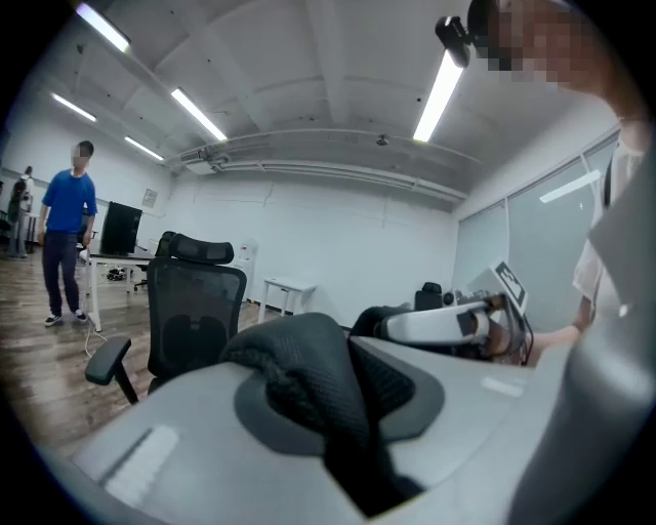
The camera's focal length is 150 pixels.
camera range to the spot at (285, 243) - 296 centimetres
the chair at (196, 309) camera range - 61 centimetres
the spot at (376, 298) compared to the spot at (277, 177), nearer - The spot at (376, 298)
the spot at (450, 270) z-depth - 241 centimetres
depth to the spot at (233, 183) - 331 centimetres
